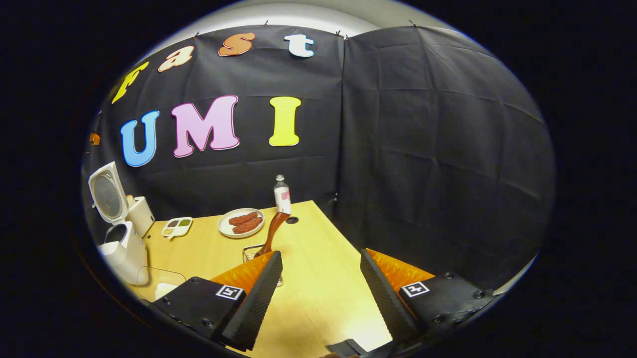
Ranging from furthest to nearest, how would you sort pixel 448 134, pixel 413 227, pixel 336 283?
pixel 413 227, pixel 448 134, pixel 336 283

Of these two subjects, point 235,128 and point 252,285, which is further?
point 235,128

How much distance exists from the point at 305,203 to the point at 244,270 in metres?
0.68

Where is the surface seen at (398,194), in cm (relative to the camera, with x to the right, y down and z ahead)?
(39.1, 6.6, 71.6)

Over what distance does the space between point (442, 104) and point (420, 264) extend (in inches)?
35.46

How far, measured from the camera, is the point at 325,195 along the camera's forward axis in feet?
3.49

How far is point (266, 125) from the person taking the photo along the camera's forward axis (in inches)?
28.69

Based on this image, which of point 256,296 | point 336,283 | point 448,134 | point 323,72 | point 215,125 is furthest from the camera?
point 323,72

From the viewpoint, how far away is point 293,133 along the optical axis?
0.81 metres

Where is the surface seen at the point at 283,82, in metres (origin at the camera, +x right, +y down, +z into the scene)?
(-0.192, -0.612, 0.682)

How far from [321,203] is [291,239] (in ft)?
1.87

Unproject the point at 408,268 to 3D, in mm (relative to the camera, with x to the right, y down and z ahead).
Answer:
(66, 72, 88)

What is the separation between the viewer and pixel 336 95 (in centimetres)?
86.0

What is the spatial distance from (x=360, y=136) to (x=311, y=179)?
0.41m

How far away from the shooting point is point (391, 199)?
75.2cm

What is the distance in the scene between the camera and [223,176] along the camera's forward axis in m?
0.69

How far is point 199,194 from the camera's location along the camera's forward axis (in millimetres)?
650

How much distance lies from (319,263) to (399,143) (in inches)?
25.93

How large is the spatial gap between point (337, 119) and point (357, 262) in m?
0.88

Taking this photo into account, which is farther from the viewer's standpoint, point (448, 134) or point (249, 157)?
point (249, 157)

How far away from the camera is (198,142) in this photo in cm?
57.6

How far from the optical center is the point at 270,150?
0.78m

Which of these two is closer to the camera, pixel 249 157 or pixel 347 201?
pixel 249 157
